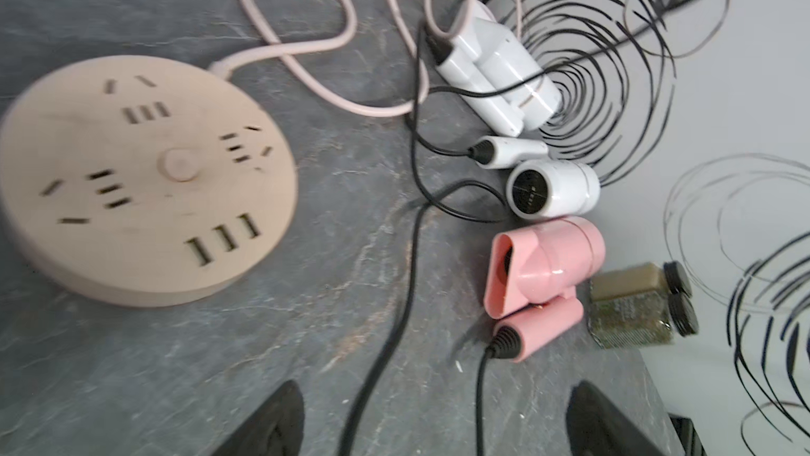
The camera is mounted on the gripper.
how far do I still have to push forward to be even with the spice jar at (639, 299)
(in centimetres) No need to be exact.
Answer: 25 centimetres
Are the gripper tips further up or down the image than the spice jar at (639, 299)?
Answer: Down
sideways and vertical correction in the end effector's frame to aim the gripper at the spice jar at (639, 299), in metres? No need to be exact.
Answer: 0.23 metres to the right, 0.20 metres down
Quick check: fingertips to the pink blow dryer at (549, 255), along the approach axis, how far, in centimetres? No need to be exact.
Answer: 19 centimetres
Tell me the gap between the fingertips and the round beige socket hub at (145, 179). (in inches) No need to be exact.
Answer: 6 inches
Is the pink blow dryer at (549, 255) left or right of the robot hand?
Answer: Right
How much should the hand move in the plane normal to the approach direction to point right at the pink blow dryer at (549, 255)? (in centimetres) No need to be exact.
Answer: 10 centimetres to the right, 10 centimetres down
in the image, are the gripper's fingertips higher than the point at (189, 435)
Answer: Yes
